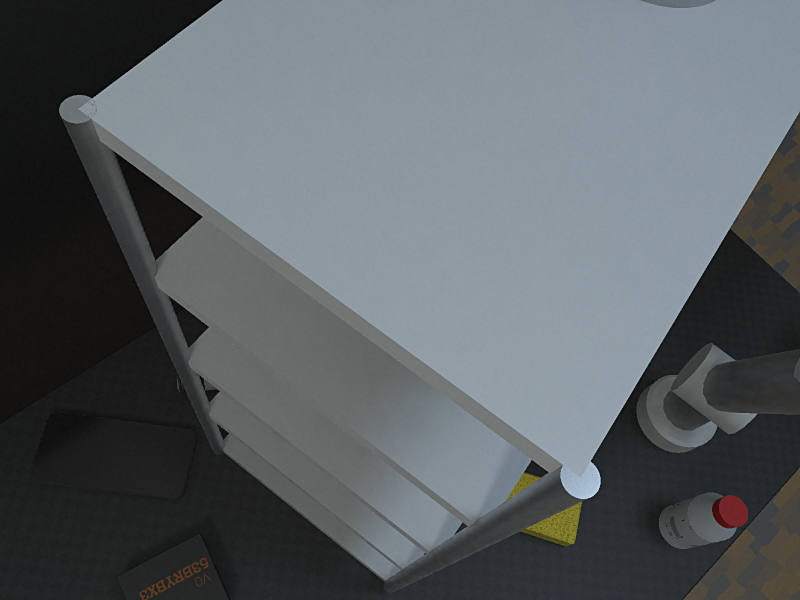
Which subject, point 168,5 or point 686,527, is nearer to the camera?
point 168,5

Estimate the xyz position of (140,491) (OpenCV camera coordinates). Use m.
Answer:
(-0.267, 0.197, 0.729)

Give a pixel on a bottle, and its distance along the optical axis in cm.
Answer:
(702, 520), 71.4 cm

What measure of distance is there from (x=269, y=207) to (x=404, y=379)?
0.15 metres

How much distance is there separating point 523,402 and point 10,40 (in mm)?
504

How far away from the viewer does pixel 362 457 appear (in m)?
0.50

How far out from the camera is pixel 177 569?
0.68 m

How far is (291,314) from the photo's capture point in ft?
1.29

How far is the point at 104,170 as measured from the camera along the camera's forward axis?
0.983ft

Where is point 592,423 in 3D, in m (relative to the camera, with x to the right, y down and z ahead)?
(0.067, 0.043, 0.246)

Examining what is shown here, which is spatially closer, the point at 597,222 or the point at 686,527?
the point at 597,222

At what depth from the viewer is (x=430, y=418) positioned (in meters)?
0.38

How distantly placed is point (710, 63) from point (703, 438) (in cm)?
58.2

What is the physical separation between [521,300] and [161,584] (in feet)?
1.85

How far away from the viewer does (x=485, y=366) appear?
0.25 meters

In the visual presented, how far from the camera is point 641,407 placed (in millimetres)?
831

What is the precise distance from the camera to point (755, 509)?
81.4 cm

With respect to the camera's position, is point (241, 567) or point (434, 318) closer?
point (434, 318)
